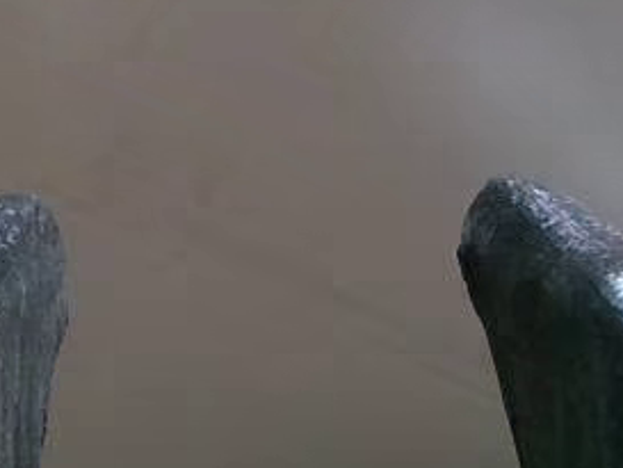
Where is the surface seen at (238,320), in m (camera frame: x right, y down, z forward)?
(-0.028, 0.032, 0.351)

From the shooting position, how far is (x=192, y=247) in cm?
32.9

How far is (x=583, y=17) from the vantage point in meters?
0.283

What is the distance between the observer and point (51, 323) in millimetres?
95

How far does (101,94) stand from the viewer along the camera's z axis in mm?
290

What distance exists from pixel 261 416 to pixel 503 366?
0.295 m

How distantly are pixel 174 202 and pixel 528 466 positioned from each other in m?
0.236

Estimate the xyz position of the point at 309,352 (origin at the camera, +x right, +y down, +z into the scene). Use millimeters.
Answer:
(-2, 45, 362)

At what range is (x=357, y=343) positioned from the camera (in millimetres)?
360

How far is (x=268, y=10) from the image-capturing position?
0.899ft

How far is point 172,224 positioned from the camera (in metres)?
0.323

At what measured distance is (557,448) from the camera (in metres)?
0.084

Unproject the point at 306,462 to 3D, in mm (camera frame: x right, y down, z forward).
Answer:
(-3, 95, 402)

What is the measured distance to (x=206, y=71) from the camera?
0.286 metres
